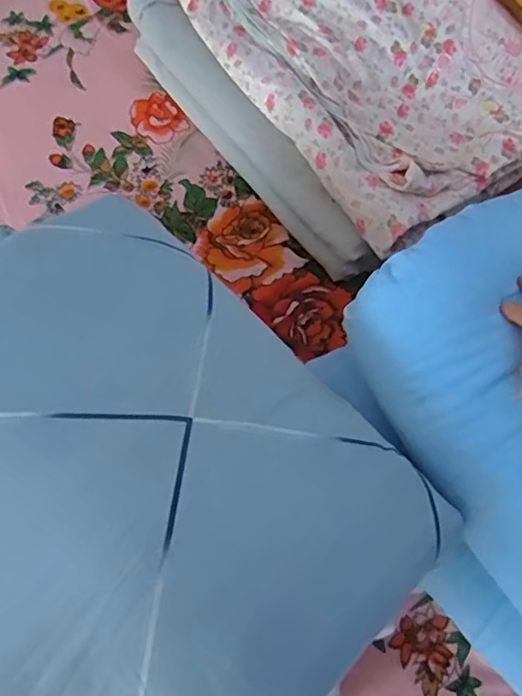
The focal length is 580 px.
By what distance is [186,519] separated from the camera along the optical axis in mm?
434

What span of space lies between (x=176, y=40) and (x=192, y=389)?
60.1cm

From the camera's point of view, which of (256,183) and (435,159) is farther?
(256,183)

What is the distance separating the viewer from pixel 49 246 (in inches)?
21.87

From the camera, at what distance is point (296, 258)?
82.8cm

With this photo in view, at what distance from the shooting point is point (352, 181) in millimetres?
726

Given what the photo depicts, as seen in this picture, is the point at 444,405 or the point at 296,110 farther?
the point at 296,110

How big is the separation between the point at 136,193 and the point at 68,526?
578 millimetres

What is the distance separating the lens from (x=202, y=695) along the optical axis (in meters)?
0.393

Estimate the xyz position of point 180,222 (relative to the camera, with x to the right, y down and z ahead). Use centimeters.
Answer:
(-11.8, -18.9, 86.0)

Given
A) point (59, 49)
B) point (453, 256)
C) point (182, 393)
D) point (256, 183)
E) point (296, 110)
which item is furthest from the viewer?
point (59, 49)

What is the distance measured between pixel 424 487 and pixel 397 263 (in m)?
0.211

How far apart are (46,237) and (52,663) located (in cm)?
35.9

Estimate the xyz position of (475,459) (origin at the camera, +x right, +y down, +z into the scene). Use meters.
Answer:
(0.197, 0.101, 0.523)

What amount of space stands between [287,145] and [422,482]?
0.500m

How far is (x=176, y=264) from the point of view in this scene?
1.899 feet

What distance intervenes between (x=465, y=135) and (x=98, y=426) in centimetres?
62.3

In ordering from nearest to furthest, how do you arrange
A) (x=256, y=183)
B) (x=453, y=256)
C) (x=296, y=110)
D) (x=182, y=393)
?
(x=182, y=393) < (x=453, y=256) < (x=296, y=110) < (x=256, y=183)

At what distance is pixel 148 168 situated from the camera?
883 millimetres

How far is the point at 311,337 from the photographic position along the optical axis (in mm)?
794

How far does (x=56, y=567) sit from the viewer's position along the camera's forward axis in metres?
0.414

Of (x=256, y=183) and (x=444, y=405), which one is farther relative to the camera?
(x=256, y=183)

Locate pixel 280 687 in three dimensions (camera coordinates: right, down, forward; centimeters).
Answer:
(1.4, 22.9, 40.0)
